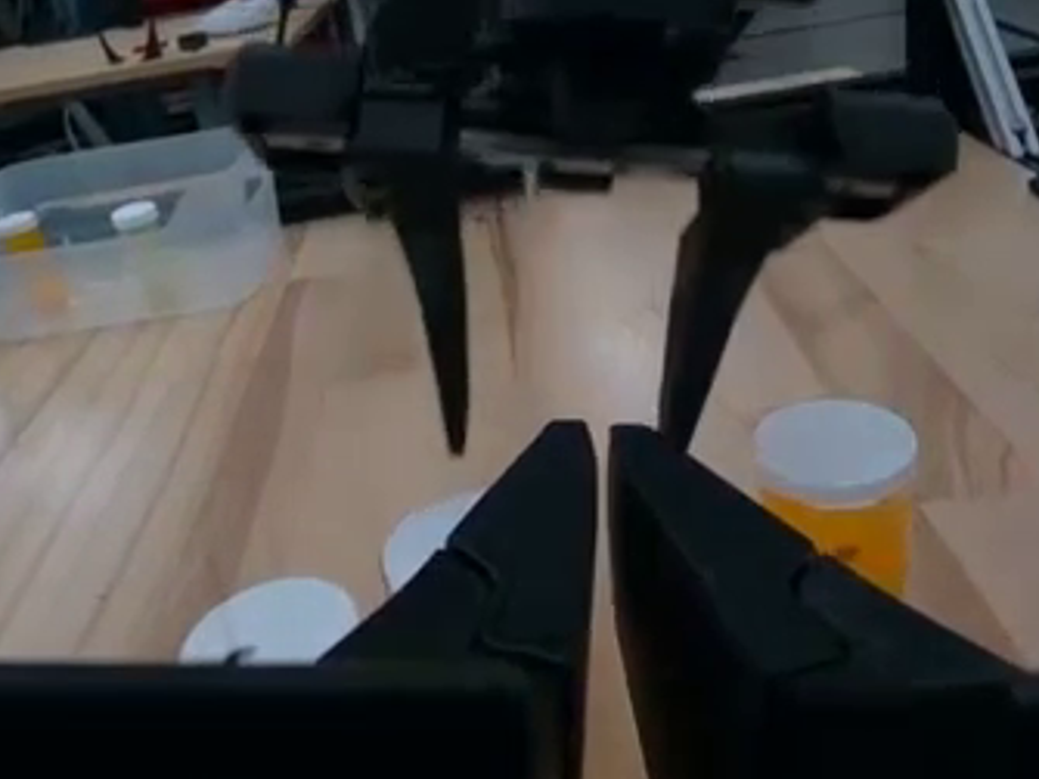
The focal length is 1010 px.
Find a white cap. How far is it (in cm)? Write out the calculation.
Pixel: (835, 445)
Edges: (758, 454), (916, 454)
Apparent size = 916 - 758 = 158 px
Real size ≈ 4.4 cm
Distance = focal length × real size / apparent size = 1010 × 4.4 / 158 = 28.1 cm
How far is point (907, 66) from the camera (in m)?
0.760
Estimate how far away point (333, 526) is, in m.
0.396
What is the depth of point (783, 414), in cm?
30.3
